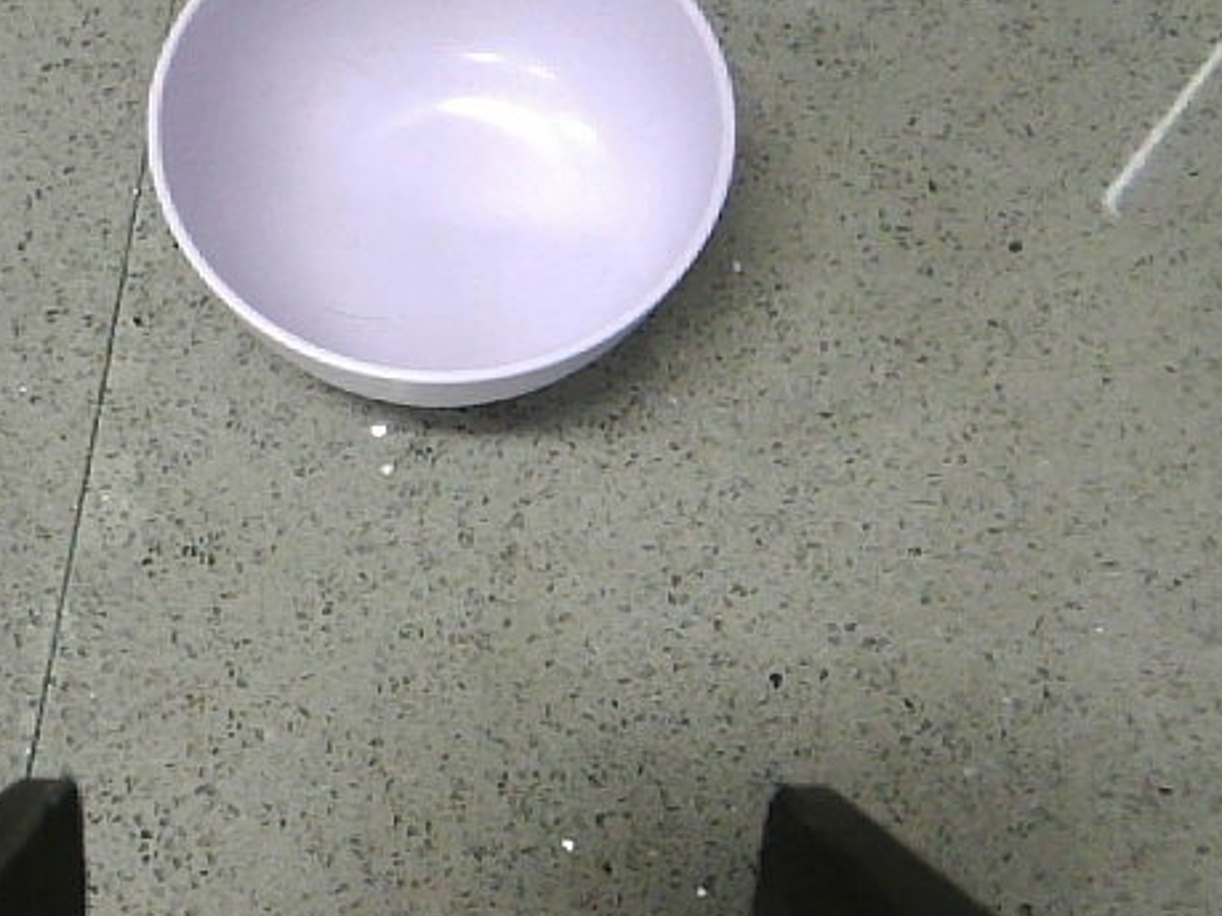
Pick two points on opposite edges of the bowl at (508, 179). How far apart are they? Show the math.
Actual span ≈ 12.8 cm
Endpoints: (153, 179), (728, 179)
Span in the image = 728 − 153 = 575 px
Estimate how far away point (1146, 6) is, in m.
0.383
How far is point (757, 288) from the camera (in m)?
0.352
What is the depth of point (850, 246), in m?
0.357
